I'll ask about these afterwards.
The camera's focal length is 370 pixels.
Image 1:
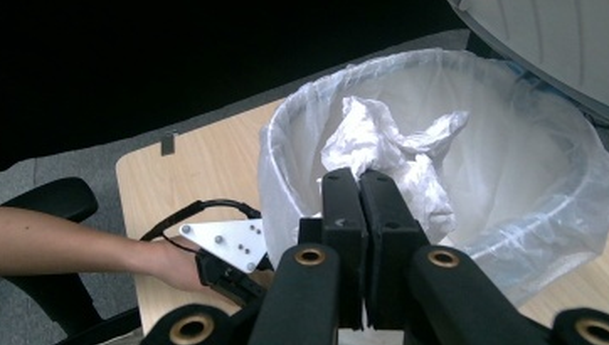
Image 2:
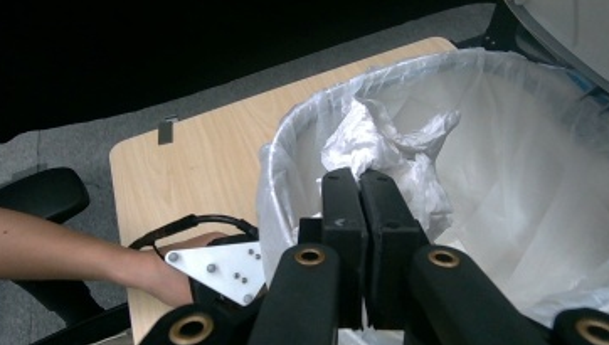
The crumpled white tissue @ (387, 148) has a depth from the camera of 5 inches.
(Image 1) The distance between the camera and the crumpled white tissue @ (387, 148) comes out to 5 inches.
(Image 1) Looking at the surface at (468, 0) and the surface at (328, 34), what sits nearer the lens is the surface at (468, 0).
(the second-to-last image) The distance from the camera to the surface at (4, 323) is 45 inches.
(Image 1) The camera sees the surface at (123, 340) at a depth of 20 inches.
